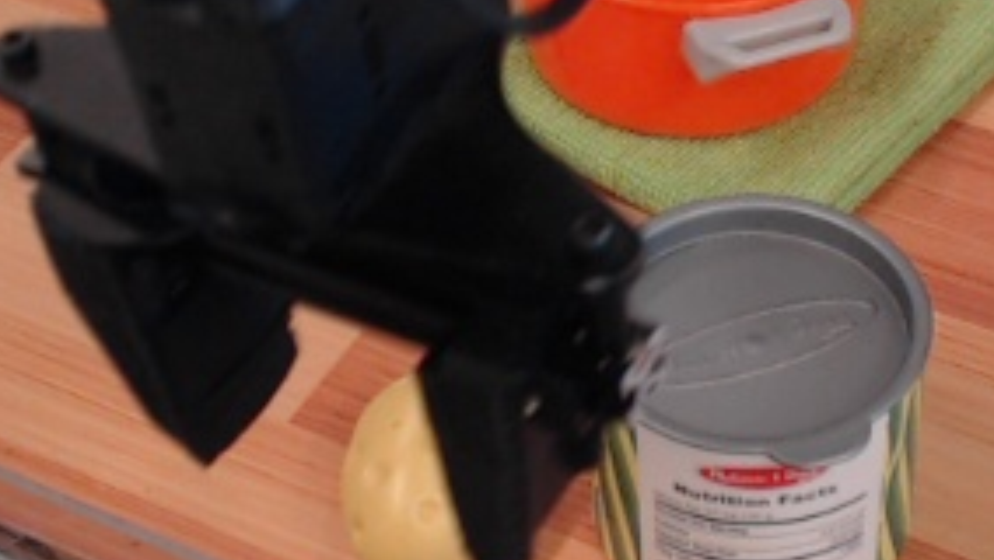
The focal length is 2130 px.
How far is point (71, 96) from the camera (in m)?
0.286
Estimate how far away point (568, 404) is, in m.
0.278
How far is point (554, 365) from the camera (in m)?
0.271
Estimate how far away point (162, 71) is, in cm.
25.7
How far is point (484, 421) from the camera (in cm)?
27.1
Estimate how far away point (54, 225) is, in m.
0.293
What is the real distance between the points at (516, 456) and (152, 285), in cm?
6.3
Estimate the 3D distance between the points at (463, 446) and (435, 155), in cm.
3.8
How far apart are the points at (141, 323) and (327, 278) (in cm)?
3.3
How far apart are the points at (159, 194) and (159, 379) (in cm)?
3.0
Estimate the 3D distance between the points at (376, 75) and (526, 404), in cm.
4.5
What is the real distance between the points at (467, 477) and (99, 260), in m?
0.059
